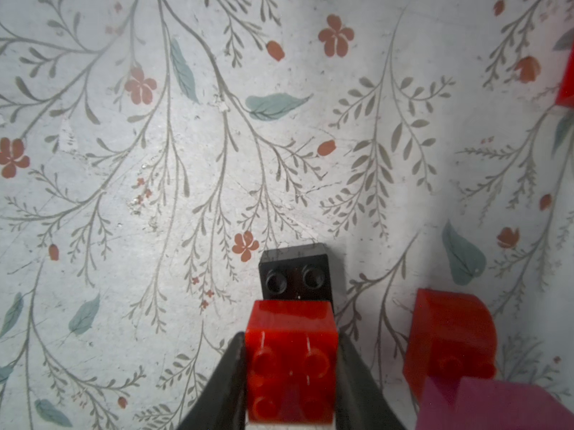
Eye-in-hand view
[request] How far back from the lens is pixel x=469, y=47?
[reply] ~112 mm.
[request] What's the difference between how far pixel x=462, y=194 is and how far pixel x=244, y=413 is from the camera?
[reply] ~37 mm.
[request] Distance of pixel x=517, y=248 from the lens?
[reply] ~124 mm.
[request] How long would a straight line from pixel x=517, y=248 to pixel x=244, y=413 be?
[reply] ~150 mm.
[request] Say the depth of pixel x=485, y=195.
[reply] ~121 mm.
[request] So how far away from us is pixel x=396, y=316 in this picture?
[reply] ~131 mm.
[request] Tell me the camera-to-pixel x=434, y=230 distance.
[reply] ~124 mm.
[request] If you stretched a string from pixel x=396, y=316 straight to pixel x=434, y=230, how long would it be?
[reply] ~48 mm.
